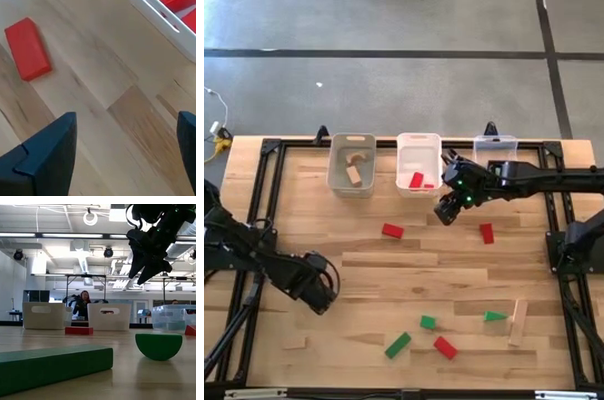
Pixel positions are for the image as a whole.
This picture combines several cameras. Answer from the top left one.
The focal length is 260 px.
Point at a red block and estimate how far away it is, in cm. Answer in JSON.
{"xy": [28, 49], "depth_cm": 27.0}
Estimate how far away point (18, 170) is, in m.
0.060
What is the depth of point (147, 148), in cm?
24.1
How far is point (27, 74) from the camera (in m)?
0.265
